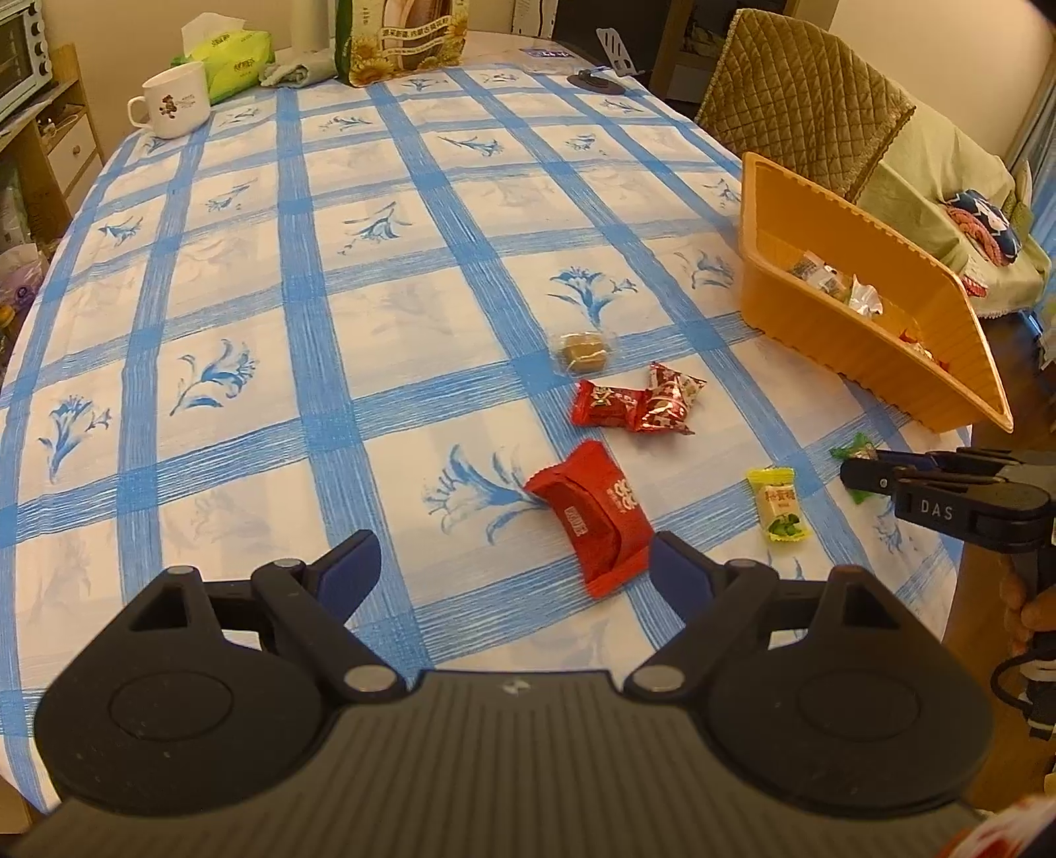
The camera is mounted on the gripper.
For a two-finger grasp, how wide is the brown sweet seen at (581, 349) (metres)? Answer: 0.029 metres
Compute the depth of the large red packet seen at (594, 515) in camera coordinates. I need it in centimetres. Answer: 20.6 centimetres
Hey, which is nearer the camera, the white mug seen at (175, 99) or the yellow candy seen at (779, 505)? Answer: the yellow candy
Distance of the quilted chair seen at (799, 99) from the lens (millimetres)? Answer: 699 millimetres
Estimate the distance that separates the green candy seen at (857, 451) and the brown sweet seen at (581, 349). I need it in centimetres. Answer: 18.8 centimetres
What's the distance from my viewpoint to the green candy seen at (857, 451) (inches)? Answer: 10.0 inches
